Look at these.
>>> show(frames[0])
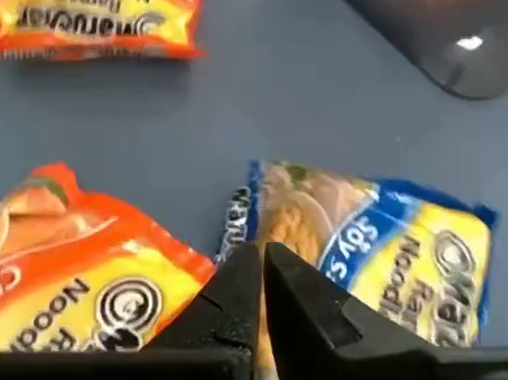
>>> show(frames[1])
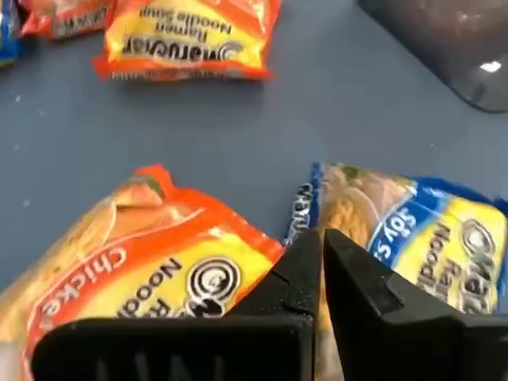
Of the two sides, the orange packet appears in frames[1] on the left.
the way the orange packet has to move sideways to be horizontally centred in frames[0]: right.
